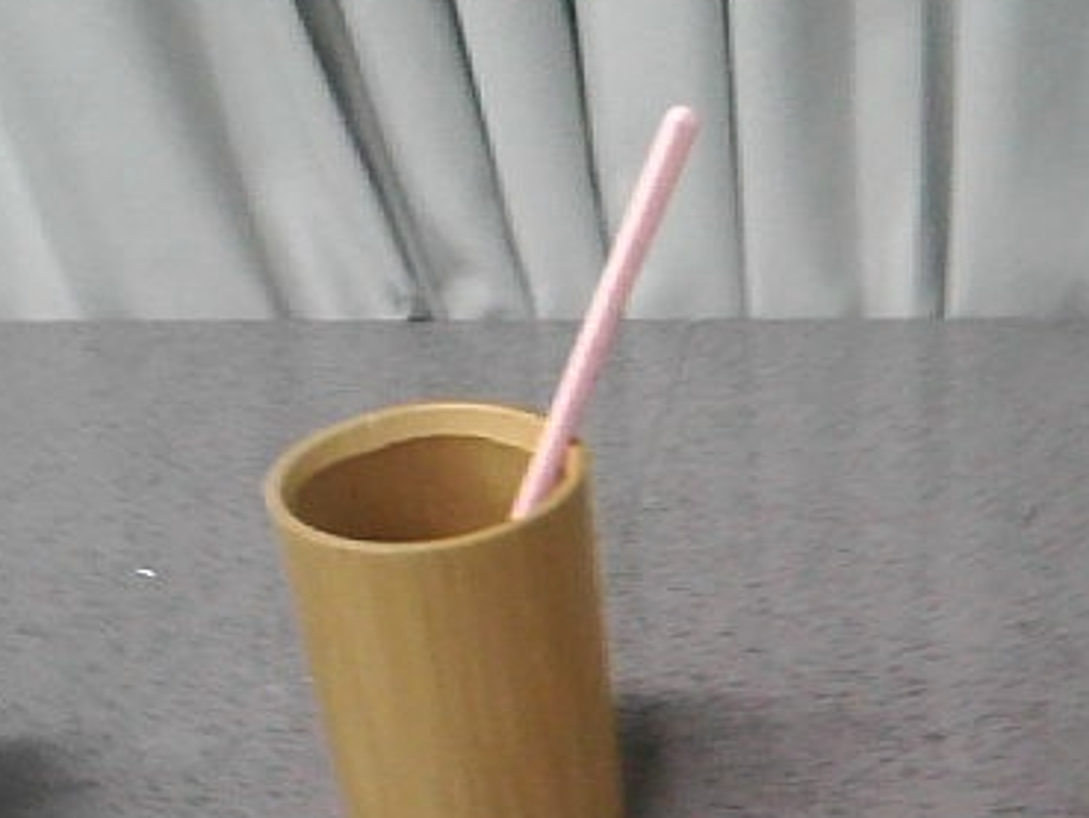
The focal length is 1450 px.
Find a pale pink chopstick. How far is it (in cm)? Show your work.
Pixel: (662, 169)
Edge pixels: (521, 518), (686, 107)
Size in the image = sqrt((686 - 521)**2 + (518 - 107)**2) = 443 px
Real size ~ 10.9 cm
Depth = focal length * real size / size in the image = 1450 * 10.9 / 443 = 35.7 cm
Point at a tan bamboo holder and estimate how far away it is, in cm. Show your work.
Pixel: (447, 612)
Edge pixels: (319, 707), (602, 635)
Size in the image = sqrt((602 - 319)**2 + (707 - 635)**2) = 292 px
Real size ~ 7.6 cm
Depth = focal length * real size / size in the image = 1450 * 7.6 / 292 = 37.7 cm
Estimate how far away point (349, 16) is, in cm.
72.4
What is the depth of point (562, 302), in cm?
80.3
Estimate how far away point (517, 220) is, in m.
0.781
